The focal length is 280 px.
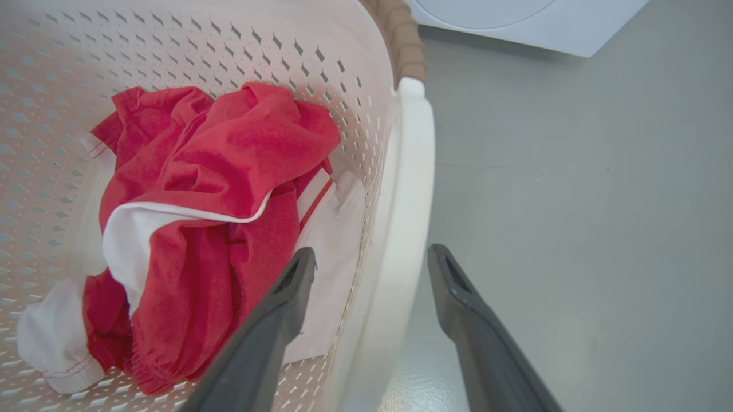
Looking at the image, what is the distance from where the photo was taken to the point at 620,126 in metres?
0.239

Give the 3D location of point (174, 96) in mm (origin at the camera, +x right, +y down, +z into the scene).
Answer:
(-138, -94, 197)

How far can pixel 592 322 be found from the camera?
0.708ft

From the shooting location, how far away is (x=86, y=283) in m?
0.149

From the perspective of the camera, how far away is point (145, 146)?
0.666 ft

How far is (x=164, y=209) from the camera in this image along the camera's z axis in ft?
0.448

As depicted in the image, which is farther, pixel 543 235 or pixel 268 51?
pixel 543 235

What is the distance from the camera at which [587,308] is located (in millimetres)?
218

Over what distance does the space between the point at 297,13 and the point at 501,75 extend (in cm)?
20.1

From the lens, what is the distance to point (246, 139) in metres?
0.149

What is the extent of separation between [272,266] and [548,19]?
0.280 metres

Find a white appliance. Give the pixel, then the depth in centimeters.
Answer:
[515, 17], 22.0 centimeters

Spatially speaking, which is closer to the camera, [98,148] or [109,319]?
[109,319]

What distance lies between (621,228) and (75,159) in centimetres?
42.2

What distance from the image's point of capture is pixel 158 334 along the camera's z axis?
144 millimetres

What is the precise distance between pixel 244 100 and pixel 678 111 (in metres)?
0.367

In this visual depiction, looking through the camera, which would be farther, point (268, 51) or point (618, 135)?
point (618, 135)

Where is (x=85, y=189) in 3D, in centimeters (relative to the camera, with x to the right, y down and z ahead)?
(-20.9, -2.8, 20.0)
